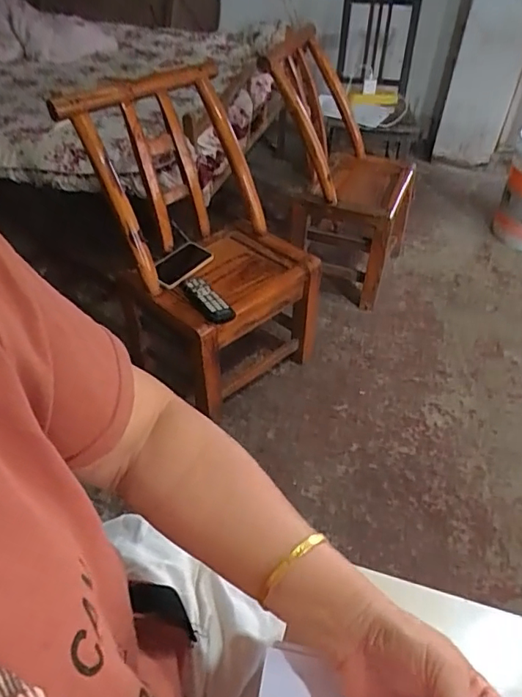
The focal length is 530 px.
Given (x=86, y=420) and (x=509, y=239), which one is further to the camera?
(x=509, y=239)

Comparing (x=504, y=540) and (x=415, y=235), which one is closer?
(x=504, y=540)

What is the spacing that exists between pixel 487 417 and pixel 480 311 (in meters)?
0.393

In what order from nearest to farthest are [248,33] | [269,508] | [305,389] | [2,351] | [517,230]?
[2,351]
[269,508]
[305,389]
[517,230]
[248,33]

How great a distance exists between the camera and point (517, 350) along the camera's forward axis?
5.071 feet

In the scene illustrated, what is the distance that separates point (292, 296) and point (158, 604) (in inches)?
35.53

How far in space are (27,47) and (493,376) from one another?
1990mm

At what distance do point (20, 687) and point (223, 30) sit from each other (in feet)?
8.212

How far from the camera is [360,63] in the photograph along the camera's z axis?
1924 millimetres

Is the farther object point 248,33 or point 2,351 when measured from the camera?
point 248,33

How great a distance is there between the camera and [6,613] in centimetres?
22.1

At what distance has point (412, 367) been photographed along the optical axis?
59.72 inches

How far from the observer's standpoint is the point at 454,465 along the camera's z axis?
1.277 meters

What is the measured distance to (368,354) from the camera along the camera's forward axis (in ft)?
5.098

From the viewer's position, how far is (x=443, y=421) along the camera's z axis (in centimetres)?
136.6

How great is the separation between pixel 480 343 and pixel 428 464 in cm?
49.9

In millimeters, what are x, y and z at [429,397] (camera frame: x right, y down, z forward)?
(450, 130, 1413)

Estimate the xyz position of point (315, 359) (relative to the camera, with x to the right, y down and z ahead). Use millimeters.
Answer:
(150, 31, 1461)

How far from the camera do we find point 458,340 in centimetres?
159.1

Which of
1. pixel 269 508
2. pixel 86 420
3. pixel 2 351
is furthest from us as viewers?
pixel 269 508

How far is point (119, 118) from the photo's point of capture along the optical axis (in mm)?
1446

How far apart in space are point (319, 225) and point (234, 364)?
1.532ft

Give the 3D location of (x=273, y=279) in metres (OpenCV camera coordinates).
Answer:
(0.028, -0.160, 1.223)
